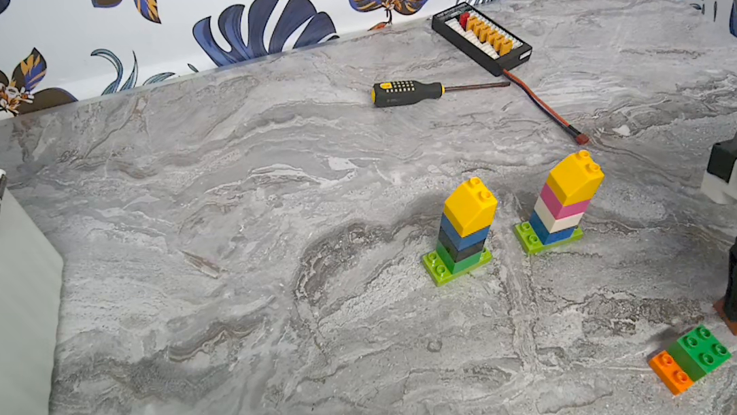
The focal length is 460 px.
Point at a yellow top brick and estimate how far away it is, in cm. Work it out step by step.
Location: (470, 207)
Endpoints: (452, 224), (490, 192)
Size in the image = √((490 - 452)² + (224 - 192)²) = 50 px
Physical size ≈ 4.1 cm
Depth = focal length × physical size / size in the image = 460 × 4.1 / 50 = 37.7 cm
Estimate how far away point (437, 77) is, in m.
0.631
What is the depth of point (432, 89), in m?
0.592
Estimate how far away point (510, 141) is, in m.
0.564
